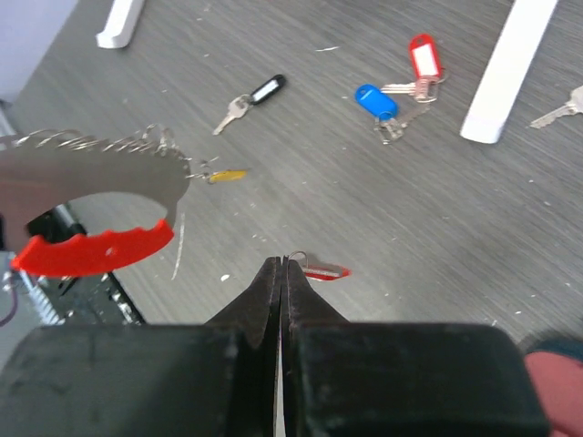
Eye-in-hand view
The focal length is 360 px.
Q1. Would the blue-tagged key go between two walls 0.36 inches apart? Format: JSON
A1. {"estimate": false}

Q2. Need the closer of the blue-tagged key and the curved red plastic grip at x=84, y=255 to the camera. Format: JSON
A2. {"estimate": "curved red plastic grip"}

